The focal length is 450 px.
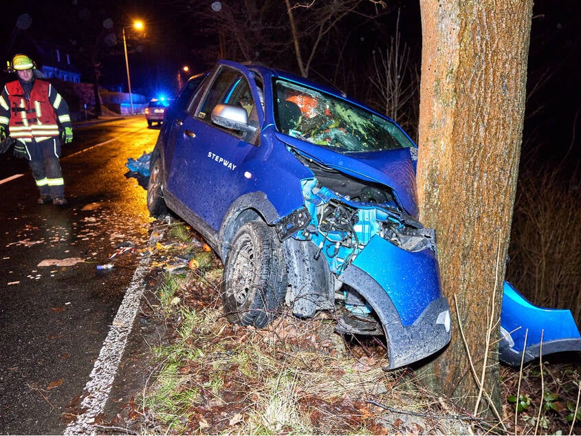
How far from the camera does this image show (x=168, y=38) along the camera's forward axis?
63.1 m

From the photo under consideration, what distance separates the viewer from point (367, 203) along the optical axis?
308cm

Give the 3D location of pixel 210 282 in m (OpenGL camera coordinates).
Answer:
(-0.74, -0.60, -4.13)

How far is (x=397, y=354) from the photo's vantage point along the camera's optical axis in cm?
255

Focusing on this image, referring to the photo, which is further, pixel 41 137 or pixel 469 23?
pixel 41 137

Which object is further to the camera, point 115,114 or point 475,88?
point 115,114

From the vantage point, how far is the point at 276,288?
3114mm

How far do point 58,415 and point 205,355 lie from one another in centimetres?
93

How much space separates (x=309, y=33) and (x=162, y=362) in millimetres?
12016

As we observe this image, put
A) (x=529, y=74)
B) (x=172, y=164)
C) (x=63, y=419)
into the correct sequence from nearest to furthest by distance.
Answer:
1. (x=63, y=419)
2. (x=172, y=164)
3. (x=529, y=74)

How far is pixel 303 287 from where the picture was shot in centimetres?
299

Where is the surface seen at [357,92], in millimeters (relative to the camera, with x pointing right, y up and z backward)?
(2152, 4002, -14210)

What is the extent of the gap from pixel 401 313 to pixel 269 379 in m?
0.92

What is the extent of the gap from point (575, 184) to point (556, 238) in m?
1.32

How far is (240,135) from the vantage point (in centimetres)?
385

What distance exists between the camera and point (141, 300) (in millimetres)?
4032

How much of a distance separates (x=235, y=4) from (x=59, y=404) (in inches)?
677

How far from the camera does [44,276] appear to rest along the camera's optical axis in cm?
447

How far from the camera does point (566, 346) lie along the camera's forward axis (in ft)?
10.6

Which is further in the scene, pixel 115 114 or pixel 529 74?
pixel 115 114

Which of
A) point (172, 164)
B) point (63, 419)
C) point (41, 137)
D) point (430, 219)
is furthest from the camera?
point (41, 137)

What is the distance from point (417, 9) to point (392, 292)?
15.7 m

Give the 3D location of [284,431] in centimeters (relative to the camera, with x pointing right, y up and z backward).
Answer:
(-3, -116, -243)
